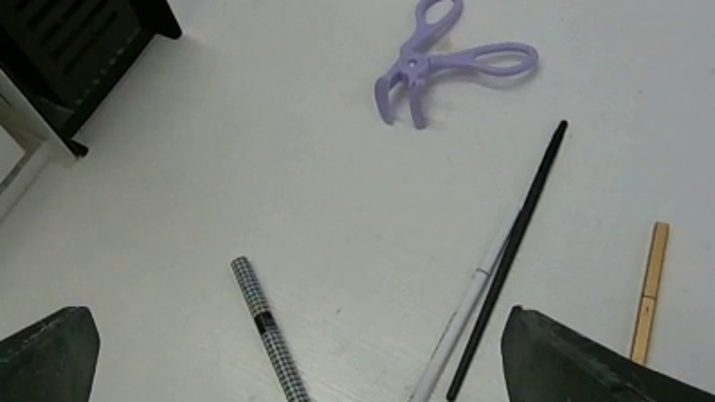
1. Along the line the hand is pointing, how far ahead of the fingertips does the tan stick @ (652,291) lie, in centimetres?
10.7 cm
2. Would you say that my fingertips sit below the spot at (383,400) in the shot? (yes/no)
No
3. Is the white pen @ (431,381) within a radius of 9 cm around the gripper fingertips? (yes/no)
No
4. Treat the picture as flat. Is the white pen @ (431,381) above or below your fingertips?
Below
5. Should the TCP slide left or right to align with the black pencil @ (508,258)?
Right
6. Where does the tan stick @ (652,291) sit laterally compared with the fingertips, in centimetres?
Right by 16.2 cm
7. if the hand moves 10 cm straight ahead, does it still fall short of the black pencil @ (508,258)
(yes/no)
Yes
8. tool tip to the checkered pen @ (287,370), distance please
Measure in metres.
0.194 m
